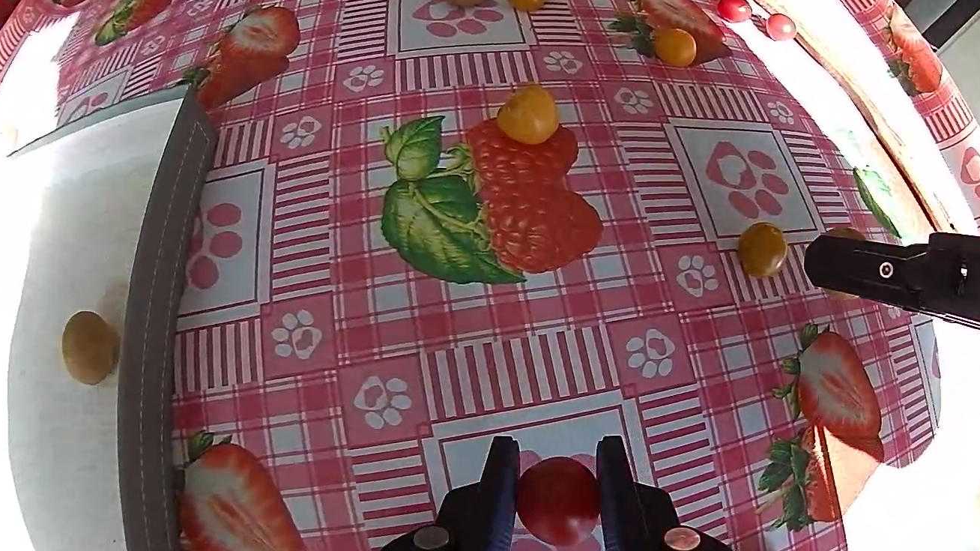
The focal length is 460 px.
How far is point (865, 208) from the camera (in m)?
0.219
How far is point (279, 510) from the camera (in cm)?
12.8
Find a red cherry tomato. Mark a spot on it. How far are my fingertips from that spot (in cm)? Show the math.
Where the fingertips would meet: at (557, 452), depth ≈ 13.1 cm
Red cherry tomato: at (557, 500), depth ≈ 10.9 cm
Forward = object depth − fingertip depth = 10.9 − 13.1 = -2.2 cm
Right of the fingertips ≈ 0.0 cm
Down from the fingertips ≈ 0.7 cm
Total distance = √(forward² + right² + down²) = √((-2.2)² + 0.0² + 0.7²) = 2.3 cm
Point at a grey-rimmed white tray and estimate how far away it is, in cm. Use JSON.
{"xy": [159, 299], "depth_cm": 12.0}
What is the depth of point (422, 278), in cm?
15.9
